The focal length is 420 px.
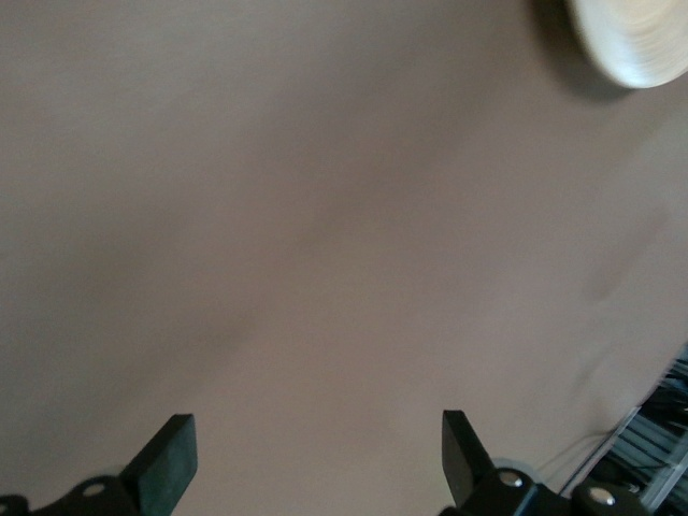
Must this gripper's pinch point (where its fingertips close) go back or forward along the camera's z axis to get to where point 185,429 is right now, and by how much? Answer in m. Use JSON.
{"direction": "back", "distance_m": 0.023}

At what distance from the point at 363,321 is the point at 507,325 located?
21.4 centimetres

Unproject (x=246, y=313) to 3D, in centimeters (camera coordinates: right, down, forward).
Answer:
(-8.7, 4.4, 35.9)

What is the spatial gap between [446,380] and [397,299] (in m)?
0.141

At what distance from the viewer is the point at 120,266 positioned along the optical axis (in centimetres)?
30.4

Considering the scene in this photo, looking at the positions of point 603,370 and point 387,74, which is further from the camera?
point 603,370

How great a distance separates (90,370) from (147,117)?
0.192m

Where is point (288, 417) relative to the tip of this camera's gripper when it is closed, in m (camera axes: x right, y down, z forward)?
(-0.047, 0.090, 0.244)

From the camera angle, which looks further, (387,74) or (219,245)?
(387,74)

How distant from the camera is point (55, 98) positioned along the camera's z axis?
10.33 inches

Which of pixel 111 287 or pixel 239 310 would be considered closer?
pixel 111 287

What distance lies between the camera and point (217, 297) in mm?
344

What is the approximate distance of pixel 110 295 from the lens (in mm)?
306

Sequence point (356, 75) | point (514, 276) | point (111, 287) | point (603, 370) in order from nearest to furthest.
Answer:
1. point (111, 287)
2. point (356, 75)
3. point (514, 276)
4. point (603, 370)

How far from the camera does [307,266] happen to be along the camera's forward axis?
14.74 inches

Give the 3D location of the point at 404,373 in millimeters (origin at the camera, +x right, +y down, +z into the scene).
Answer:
(64, 124, 464)

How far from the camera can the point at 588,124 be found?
493mm

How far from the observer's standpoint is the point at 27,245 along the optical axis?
275 millimetres

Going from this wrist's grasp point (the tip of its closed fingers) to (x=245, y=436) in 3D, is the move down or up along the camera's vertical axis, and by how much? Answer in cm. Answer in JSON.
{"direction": "down", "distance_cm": 10.3}

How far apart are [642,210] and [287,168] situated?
535 millimetres

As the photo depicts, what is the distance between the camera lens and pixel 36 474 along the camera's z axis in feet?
1.035

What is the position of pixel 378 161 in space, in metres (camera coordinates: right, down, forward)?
(0.029, -0.092, 0.380)

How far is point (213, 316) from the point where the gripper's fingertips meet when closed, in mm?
209

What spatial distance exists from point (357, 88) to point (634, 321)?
0.607 m

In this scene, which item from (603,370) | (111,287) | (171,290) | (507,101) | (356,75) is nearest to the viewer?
(111,287)

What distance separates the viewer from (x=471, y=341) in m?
0.501

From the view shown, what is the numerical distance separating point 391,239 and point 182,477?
0.303m
